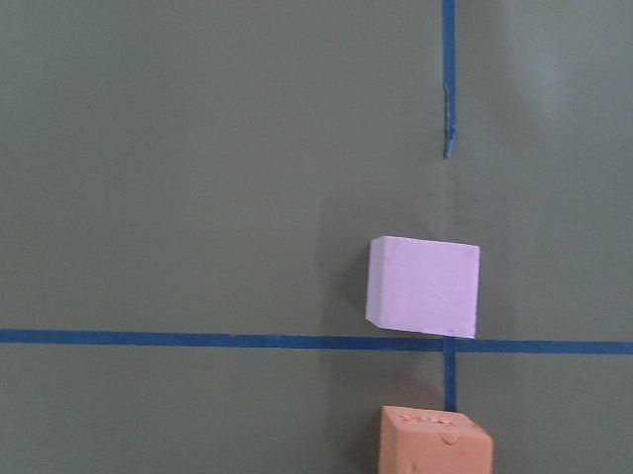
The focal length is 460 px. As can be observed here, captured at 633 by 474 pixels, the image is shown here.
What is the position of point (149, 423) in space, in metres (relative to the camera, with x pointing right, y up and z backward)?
(-0.123, -0.137, -0.340)

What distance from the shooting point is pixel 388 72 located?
0.36 m

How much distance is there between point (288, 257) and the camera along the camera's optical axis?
1.156ft

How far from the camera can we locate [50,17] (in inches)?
13.92

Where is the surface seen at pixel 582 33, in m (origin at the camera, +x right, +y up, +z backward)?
(0.217, 0.168, -0.372)

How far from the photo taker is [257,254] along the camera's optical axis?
351mm

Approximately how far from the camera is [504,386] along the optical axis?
0.35 m

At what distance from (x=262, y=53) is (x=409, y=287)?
8.44 inches

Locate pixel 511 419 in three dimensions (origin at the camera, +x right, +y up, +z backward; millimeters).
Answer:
(150, -139, -352)

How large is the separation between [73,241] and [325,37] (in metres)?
0.25

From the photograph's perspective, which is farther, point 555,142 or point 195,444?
point 555,142

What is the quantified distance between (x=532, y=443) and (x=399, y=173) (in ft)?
0.76

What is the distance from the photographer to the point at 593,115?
370mm

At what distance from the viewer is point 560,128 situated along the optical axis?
36.9 cm

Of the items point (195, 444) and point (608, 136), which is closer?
point (195, 444)

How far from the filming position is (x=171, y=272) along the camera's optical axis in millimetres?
347

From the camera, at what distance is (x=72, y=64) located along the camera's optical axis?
35.2 centimetres

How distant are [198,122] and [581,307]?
0.33m

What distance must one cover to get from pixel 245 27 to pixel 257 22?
0.40 inches

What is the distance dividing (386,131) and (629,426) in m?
0.30
